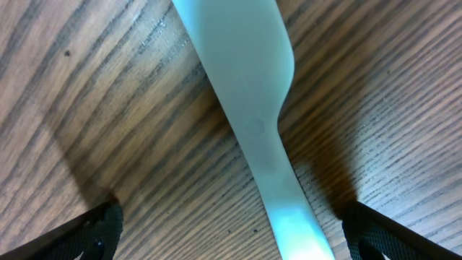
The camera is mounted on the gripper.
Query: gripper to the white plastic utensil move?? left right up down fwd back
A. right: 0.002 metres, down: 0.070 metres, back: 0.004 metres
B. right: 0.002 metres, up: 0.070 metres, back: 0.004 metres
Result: B
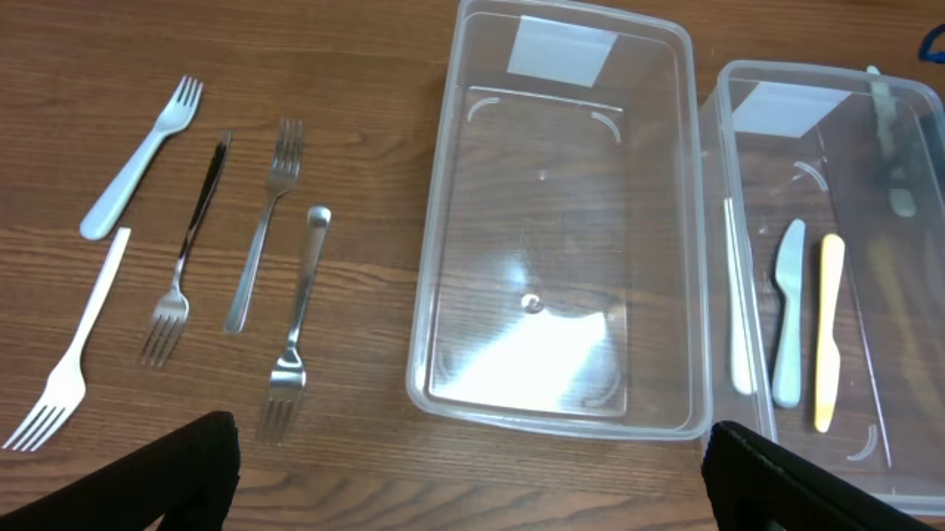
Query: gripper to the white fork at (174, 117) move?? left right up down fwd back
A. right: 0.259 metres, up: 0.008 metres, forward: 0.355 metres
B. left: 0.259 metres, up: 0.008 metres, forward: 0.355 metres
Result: B
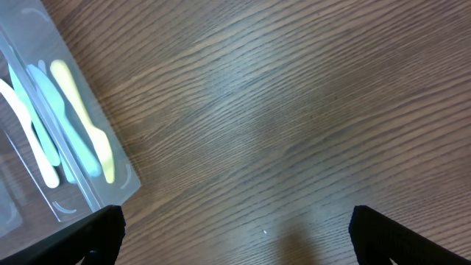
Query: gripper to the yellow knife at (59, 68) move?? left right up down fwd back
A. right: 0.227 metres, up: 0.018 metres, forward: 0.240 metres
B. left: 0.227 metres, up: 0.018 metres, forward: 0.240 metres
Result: B
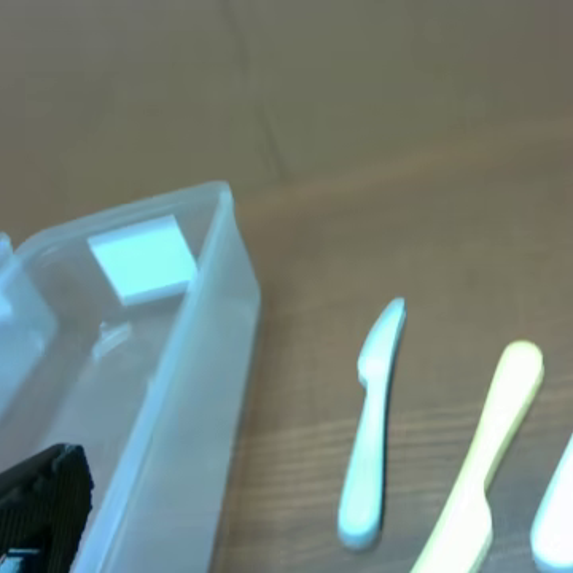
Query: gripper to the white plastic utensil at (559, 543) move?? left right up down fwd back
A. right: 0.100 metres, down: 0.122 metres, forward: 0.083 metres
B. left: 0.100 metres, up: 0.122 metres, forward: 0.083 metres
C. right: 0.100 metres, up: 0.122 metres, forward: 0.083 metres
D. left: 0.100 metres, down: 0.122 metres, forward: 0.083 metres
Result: A
